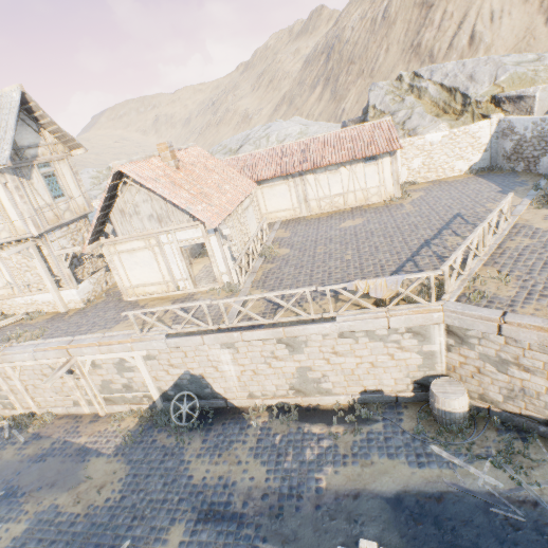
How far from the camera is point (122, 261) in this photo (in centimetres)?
1515

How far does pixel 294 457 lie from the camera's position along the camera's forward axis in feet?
34.1

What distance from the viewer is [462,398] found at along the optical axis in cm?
973

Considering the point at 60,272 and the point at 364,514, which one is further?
the point at 60,272

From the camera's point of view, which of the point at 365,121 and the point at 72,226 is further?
the point at 365,121

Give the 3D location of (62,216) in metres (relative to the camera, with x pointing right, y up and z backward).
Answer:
(-10.36, 2.84, -16.23)

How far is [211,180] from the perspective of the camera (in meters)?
16.1

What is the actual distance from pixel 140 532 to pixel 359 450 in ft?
21.4

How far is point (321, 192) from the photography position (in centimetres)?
2145

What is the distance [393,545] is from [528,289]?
753 centimetres

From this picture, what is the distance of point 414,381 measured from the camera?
1106 cm

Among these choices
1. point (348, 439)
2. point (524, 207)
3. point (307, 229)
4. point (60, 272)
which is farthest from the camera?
point (307, 229)

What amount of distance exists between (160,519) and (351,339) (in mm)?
7530

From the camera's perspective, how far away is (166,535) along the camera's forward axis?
9146 mm

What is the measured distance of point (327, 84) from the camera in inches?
2455

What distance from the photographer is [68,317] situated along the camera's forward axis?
623 inches

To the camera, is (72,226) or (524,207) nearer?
(524,207)

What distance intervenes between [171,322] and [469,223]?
43.5ft

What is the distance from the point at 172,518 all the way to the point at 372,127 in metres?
22.0

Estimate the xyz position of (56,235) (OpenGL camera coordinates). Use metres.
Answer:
(-10.49, 1.88, -15.97)

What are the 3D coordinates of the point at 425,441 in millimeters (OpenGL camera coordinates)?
(4321, -4775, -9916)

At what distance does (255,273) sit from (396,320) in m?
7.00

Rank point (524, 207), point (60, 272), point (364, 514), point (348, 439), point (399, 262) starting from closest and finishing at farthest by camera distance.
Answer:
point (364, 514)
point (348, 439)
point (399, 262)
point (524, 207)
point (60, 272)
